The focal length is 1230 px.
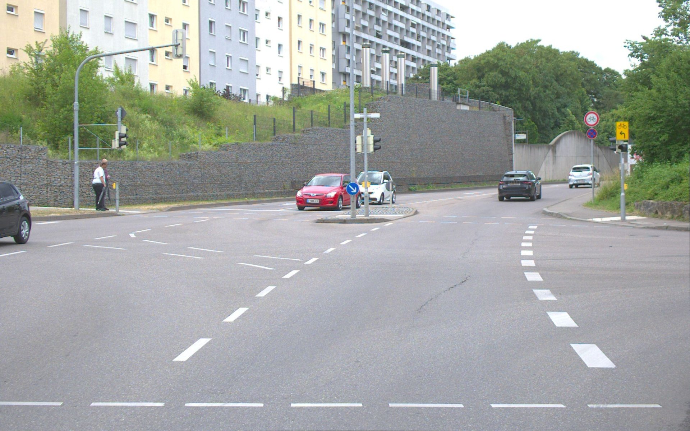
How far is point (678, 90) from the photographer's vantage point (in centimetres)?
4512

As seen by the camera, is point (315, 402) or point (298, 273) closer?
point (315, 402)

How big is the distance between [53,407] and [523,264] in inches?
604

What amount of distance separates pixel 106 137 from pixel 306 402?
149 ft

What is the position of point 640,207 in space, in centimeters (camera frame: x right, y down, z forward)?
(1065, -13, 4395)

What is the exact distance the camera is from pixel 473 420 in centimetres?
836

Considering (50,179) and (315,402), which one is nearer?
(315,402)

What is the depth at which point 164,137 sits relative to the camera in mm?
57275

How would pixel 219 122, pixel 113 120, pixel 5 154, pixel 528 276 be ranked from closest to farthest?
pixel 528 276
pixel 5 154
pixel 113 120
pixel 219 122

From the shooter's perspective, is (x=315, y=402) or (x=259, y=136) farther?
(x=259, y=136)

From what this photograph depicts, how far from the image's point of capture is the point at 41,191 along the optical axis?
46596 mm

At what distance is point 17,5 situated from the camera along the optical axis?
7434cm

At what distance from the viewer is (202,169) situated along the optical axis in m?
55.6

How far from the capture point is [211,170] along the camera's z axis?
5639 cm

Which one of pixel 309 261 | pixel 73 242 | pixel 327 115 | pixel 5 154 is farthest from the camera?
pixel 327 115

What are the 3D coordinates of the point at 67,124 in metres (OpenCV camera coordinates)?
(-11.22, -3.52, 50.15)

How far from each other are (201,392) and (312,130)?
60.4 meters

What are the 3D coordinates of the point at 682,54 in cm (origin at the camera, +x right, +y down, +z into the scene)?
(1274, -585, 4616)

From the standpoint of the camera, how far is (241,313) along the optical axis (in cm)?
1479

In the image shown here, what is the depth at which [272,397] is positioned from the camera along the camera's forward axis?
360 inches

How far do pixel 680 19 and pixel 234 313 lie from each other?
42.9 meters

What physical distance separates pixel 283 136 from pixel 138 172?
16.6 m

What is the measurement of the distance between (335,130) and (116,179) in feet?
89.0
